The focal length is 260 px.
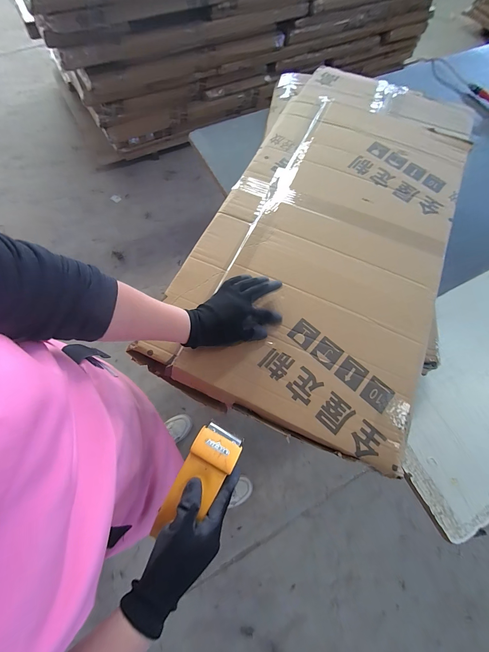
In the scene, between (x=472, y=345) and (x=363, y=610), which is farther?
(x=363, y=610)

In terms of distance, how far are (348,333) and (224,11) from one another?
1.938 m

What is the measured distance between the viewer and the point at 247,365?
1.386ft

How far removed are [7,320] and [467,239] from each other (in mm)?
1080

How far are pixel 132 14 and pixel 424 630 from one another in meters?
2.737

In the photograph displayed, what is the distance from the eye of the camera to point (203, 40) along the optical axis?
142.8 centimetres

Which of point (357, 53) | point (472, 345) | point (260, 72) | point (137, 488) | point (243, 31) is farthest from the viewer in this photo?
point (357, 53)

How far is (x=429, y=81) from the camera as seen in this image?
1116 millimetres

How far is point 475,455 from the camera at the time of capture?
0.503 meters

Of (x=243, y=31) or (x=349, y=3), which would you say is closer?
(x=243, y=31)

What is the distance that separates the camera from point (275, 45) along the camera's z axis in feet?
5.415

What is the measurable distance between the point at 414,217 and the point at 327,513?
106.0 cm

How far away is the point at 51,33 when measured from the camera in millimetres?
1136

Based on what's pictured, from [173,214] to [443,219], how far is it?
1.352 metres

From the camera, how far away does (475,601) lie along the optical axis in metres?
0.943

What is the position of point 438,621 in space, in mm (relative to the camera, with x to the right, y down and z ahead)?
(682, 1040, 928)

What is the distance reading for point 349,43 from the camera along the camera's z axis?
1942 millimetres

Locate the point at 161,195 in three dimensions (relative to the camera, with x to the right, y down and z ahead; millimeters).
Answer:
(-512, -805, 1634)

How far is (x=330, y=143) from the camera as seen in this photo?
24.80 inches

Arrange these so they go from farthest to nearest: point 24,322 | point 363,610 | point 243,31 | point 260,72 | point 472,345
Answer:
point 260,72 → point 243,31 → point 363,610 → point 472,345 → point 24,322

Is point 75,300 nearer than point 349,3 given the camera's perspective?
Yes

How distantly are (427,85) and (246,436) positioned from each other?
5.570 feet

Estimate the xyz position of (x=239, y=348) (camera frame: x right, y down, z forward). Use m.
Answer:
(-0.008, 0.038, 0.437)
